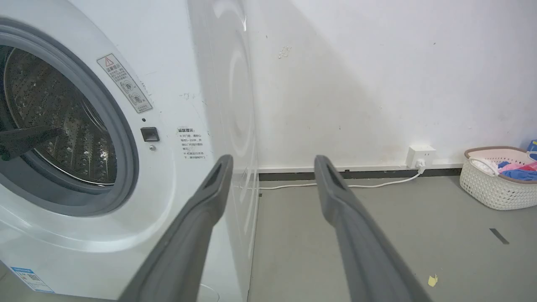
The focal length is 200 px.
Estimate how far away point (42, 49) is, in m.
0.252
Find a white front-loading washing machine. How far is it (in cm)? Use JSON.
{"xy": [126, 70], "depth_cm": 26.2}
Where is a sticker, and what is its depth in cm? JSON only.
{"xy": [109, 62], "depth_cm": 25.8}
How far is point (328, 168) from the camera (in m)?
0.099
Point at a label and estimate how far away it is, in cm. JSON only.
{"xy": [193, 139], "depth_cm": 28.1}
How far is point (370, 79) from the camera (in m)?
0.754
